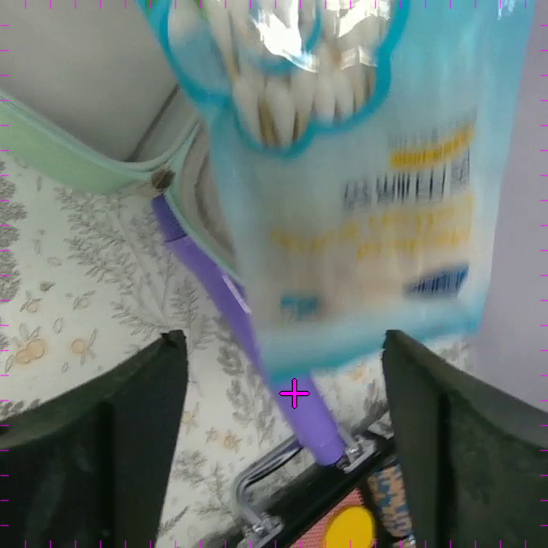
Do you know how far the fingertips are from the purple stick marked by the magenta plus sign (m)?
0.209 m

